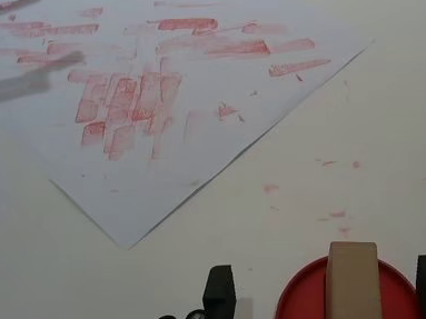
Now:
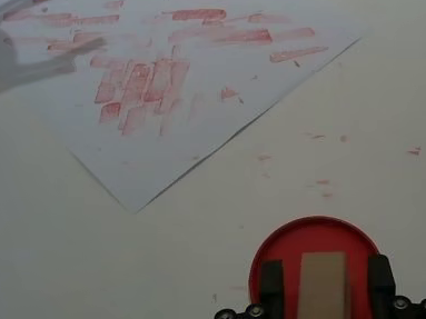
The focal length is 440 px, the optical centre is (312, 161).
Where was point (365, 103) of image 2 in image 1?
[376, 122]
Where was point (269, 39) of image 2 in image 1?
[267, 51]
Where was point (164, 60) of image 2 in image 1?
[151, 74]
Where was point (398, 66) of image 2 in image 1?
[407, 81]
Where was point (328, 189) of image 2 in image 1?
[345, 218]
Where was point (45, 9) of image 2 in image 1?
[12, 17]
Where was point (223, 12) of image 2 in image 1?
[213, 22]
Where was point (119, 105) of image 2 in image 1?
[104, 124]
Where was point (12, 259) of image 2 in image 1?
out of view
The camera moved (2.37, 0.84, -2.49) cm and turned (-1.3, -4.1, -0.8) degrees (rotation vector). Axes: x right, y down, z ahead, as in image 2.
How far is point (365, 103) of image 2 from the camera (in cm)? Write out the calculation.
Same point in image 1: (376, 122)
Lens distortion: small
With the camera's turn undone = (376, 122) rotated by (1.3, 4.1, 0.8) degrees = (409, 112)
Shift in x = 409 - 365 = 44 px
Pixels from centre = 409 - 312 = 97 px
Depth = (focal length · move right - pixels from centre · move ahead) / shift = (440 · 2.37 - 97 · (-2.49)) / 44 = (1042.8 - (-241.53)) / 44 = 1284.33 / 44 = 29.2 cm
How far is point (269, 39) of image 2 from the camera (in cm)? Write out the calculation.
Same point in image 1: (267, 51)
Lens distortion: small
With the camera's turn undone = (267, 51) rotated by (1.3, 4.1, 0.8) degrees = (300, 40)
Shift in x = 300 - 269 = 31 px
Pixels from centre = 300 - 312 = -12 px
Depth = (focal length · move right - pixels from centre · move ahead) / shift = (440 · 2.37 - (-12) · (-2.49)) / 31 = (1042.8 - 29.88) / 31 = 1012.92 / 31 = 32.7 cm
